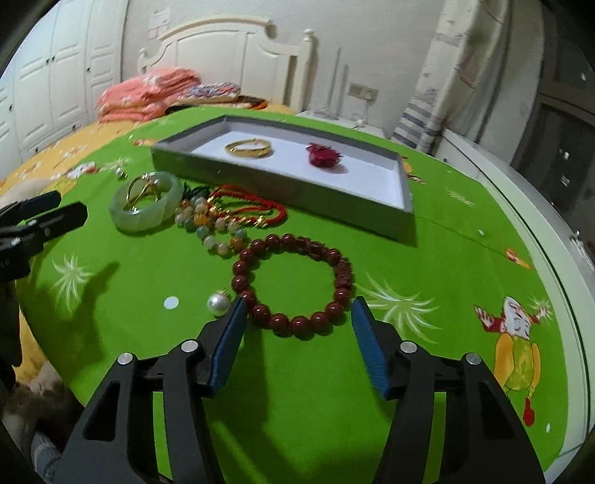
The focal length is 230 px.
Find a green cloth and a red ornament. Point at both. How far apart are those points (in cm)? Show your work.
Green cloth: at (298, 412), depth ≈ 9.3 cm
Red ornament: at (323, 157), depth ≈ 26.0 cm
Offset in the image plane ≈ 19.1 cm
Depth offset = 26.0 - 9.3 = 16.7 cm
Total distance = √(offset in the image plane² + depth offset²) = √(19.1² + 16.7²) = 25.4 cm
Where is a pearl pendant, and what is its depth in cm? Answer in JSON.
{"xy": [218, 303], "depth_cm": 12.1}
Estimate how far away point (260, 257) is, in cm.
16.1
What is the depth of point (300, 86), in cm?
116.2
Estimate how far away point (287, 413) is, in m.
0.092
